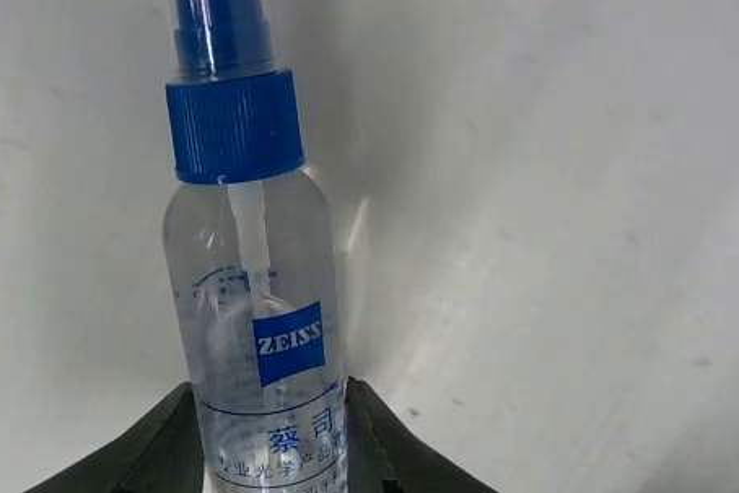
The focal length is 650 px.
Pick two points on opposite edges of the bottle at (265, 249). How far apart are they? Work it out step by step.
Real size ~ 3.1 cm
Opposite edges: (167, 259), (330, 243)
Size in the image = sqrt((330 - 167)**2 + (259 - 243)**2) = 164 px
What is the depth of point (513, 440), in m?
0.167
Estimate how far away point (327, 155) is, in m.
0.137
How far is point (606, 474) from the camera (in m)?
0.173
